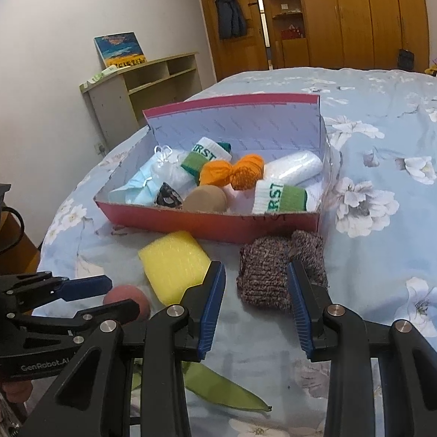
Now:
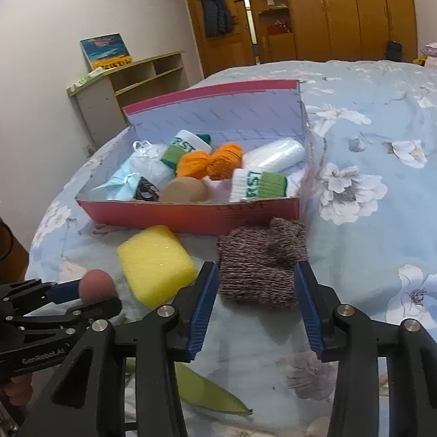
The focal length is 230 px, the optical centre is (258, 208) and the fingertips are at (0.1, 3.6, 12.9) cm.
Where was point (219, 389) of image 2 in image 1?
[239, 388]
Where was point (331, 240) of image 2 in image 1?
[345, 252]
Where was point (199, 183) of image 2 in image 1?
[221, 192]
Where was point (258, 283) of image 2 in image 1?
[280, 291]
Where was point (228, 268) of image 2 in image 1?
[252, 276]
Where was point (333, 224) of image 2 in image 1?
[347, 237]
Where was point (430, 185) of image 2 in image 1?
out of view
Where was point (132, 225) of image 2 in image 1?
[153, 229]
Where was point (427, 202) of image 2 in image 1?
[435, 219]
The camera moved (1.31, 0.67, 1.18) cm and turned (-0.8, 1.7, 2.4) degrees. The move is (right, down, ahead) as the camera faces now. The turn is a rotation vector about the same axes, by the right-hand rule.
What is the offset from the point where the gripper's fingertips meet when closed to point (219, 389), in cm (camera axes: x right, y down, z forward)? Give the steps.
Match in image 1: (239, 388)
Lens distortion: too large to triangulate
Depth by eye ~ 11.2 cm
Right of the camera ~ -2.4 cm
Down from the camera ~ 11.6 cm
From the fingertips = (right, down, depth) - fingertips = (-2.4, 11.6, 11.2) - (0.1, 3.6, 12.9) = (-2.5, 8.0, -1.7) cm
Between the fingers? no
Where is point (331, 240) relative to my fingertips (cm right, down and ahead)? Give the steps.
Match in image 1: (345, 252)
Lens distortion: small
Without the rotation = (345, 252) rotated by (0.8, -1.7, -2.4) degrees = (339, 245)
Shift in x = 339 - 331 = 8 px, too small to triangulate
Depth by eye ~ 18.3 cm
Right of the camera ~ 6.1 cm
Down from the camera ~ 2.7 cm
From the fingertips = (right, down, depth) - fingertips = (6.1, 2.7, 18.3) - (0.1, 3.6, 12.9) = (6.0, -0.9, 5.4) cm
Between the fingers? no
